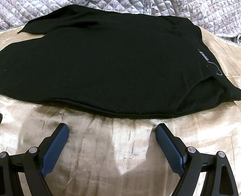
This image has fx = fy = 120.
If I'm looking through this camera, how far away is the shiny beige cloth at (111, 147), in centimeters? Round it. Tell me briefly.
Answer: Looking through the camera, the shiny beige cloth at (111, 147) is about 10 cm away.
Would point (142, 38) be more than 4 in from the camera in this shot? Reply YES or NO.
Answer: YES
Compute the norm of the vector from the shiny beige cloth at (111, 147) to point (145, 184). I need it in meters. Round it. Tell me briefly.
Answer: As the crow flies, the shiny beige cloth at (111, 147) to point (145, 184) is 0.05 m.
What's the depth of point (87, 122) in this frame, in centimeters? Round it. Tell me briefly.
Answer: Along the camera's viewing axis, point (87, 122) is 11 cm out.
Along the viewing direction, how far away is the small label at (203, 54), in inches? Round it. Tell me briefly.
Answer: The camera is separated from the small label at (203, 54) by 7 in.
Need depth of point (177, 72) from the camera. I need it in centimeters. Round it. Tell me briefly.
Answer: Seen from the camera, point (177, 72) lies at a depth of 15 cm.
